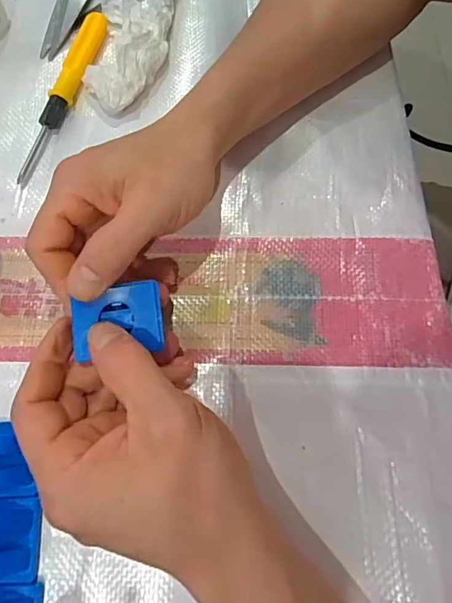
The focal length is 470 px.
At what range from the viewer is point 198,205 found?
247 millimetres

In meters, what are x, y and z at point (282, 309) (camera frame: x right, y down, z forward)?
(0.032, -0.001, 0.300)

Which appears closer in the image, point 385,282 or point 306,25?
point 306,25

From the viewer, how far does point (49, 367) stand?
0.236 metres

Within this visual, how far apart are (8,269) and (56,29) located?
0.189 meters

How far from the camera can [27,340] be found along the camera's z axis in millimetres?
288

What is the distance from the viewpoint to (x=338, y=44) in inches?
11.34

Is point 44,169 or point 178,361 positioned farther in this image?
point 44,169

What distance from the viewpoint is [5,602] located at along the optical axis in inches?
10.42

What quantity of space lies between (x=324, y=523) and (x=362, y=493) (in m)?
0.025

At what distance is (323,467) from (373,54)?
261 mm

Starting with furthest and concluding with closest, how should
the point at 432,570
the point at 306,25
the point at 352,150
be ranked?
the point at 352,150
the point at 432,570
the point at 306,25

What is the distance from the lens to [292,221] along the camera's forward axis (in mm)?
310

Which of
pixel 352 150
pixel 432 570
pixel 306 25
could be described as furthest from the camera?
pixel 352 150

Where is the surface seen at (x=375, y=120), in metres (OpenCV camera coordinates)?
(0.107, -0.130, 0.326)

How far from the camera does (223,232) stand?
0.999ft

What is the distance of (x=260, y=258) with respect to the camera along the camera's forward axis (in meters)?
0.304

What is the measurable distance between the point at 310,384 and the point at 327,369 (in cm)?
1.3

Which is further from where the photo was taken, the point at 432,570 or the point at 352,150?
the point at 352,150

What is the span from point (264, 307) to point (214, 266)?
0.038 m

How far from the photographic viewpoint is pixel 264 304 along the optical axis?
29.9cm

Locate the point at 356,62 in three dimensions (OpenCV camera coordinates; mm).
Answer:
(93, -168, 309)

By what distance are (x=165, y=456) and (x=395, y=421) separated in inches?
5.70
